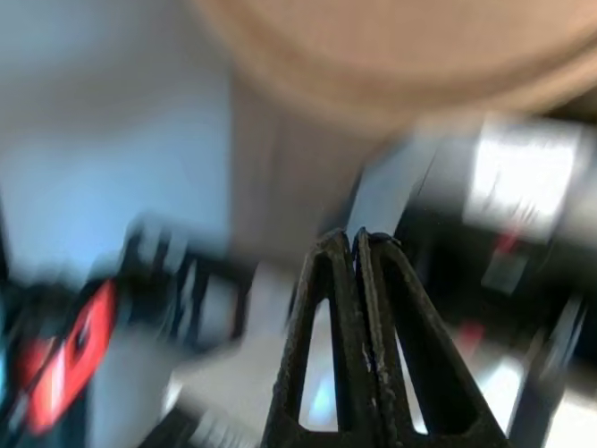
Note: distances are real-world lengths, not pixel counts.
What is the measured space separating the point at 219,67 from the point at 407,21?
86.6 centimetres

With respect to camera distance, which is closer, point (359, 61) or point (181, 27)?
point (359, 61)

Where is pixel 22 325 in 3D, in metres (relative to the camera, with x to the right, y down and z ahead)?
(-0.288, 0.106, 0.587)

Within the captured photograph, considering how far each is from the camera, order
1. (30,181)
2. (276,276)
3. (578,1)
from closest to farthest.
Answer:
1. (578,1)
2. (276,276)
3. (30,181)

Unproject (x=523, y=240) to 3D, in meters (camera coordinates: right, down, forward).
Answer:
(0.282, 0.022, 0.731)

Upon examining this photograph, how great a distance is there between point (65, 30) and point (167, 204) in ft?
1.31

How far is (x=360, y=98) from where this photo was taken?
0.38m

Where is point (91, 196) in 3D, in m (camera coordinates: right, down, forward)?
(-0.368, -0.049, 1.020)

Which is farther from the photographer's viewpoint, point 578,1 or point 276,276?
point 276,276

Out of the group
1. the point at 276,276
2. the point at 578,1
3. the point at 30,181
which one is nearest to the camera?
the point at 578,1

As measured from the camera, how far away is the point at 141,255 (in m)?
0.75

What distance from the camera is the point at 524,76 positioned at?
305 millimetres

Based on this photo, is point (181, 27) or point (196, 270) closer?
point (196, 270)

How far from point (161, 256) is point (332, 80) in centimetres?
42.3

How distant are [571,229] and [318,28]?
0.45 m

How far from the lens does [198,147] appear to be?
119.2cm

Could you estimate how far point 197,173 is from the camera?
121.8 cm

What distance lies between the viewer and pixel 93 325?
626 mm

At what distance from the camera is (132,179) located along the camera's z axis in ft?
3.55

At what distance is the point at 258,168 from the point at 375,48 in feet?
3.15

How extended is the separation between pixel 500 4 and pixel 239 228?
1110 mm

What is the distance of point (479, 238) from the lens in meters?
0.77

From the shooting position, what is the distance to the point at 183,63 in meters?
1.08
